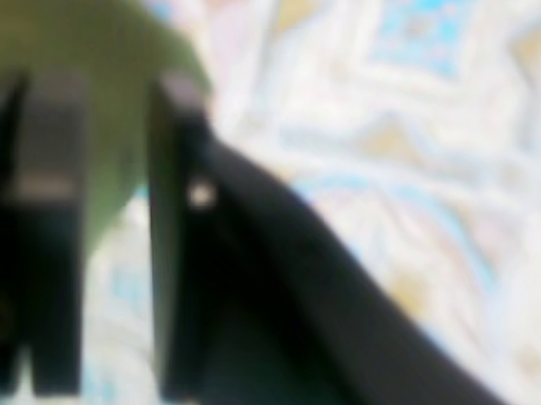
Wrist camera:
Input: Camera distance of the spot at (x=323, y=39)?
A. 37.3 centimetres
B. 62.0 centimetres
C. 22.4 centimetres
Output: C
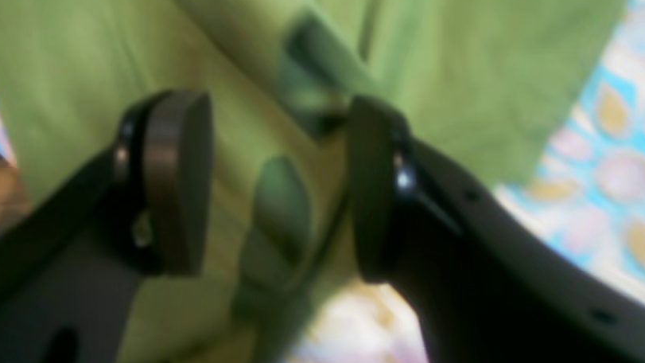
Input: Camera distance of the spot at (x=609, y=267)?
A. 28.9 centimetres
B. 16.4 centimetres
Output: B
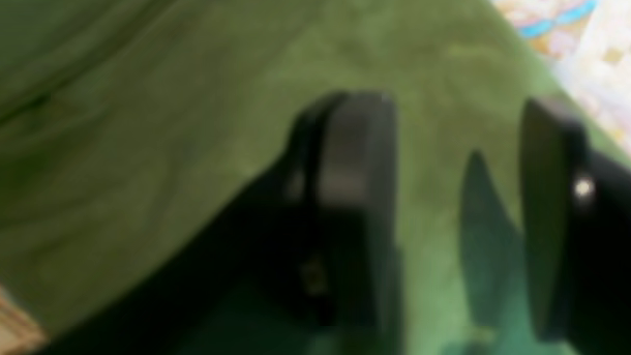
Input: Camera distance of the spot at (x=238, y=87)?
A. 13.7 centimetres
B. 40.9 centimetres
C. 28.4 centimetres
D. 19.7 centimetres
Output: D
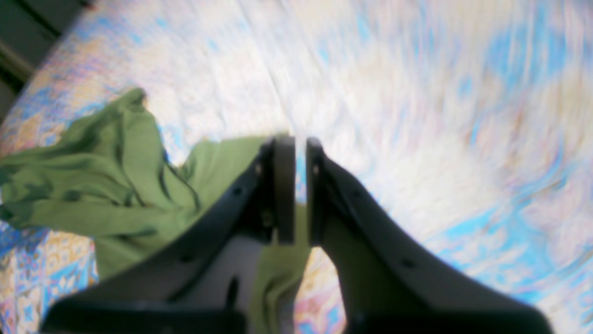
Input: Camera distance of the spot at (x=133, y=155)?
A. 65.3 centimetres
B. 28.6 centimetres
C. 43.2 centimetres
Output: C
